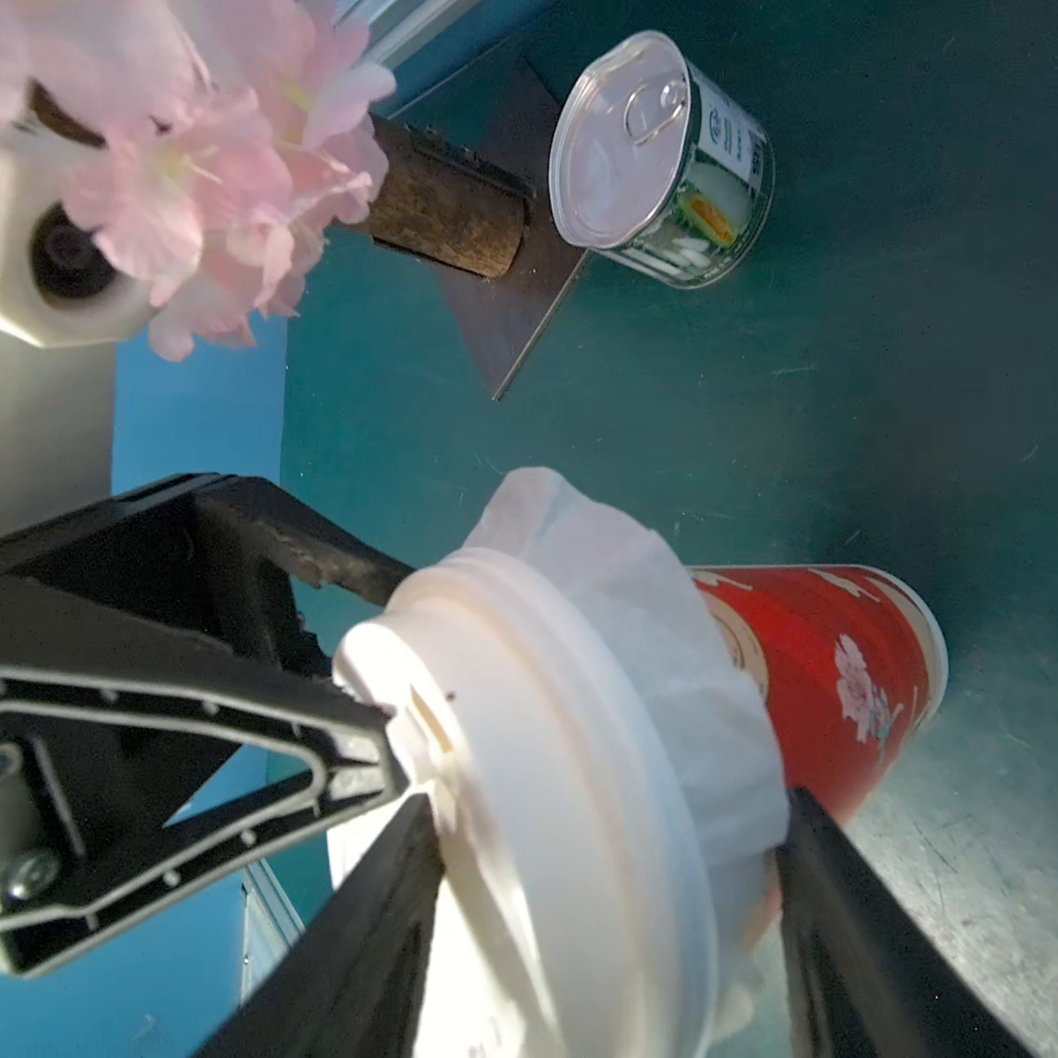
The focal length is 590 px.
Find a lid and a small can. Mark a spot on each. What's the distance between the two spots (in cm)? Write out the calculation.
Lid: pixel (625, 119), depth: about 23.6 cm
Small can: pixel (660, 178), depth: about 22.3 cm
Offset in the image plane: about 3.1 cm
Depth offset = 23.6 - 22.3 = 1.3 cm
Distance = sqrt(offset in the image plane^2 + depth offset^2) = sqrt(3.1^2 + 1.3^2) = 3.4 cm
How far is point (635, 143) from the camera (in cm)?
23.2
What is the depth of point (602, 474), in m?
0.32
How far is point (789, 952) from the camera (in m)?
0.09
